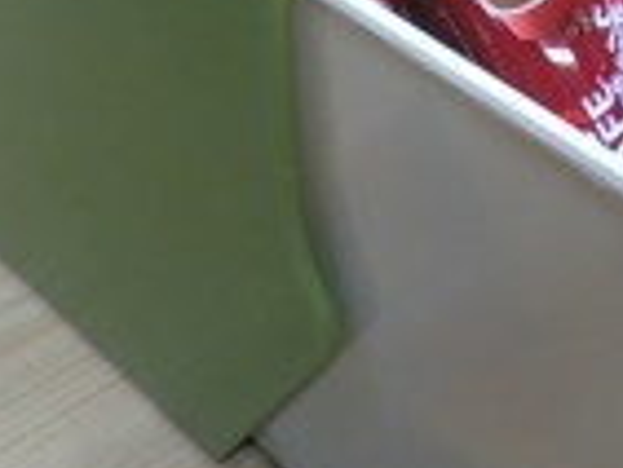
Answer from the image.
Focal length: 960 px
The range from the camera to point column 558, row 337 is 93 mm.
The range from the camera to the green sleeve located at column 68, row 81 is 151 mm.
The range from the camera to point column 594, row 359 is 90 mm.
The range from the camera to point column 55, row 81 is 155 mm.
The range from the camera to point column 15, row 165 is 188 mm.
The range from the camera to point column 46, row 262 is 204 mm.
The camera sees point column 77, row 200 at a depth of 173 mm.
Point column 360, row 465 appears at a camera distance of 156 mm.
